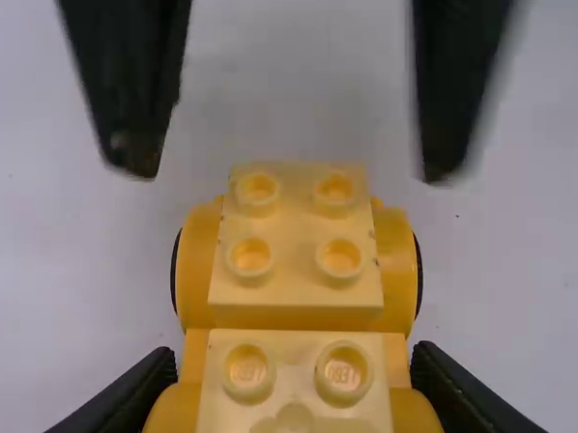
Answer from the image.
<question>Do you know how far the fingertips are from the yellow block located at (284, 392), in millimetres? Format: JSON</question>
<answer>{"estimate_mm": 30}</answer>
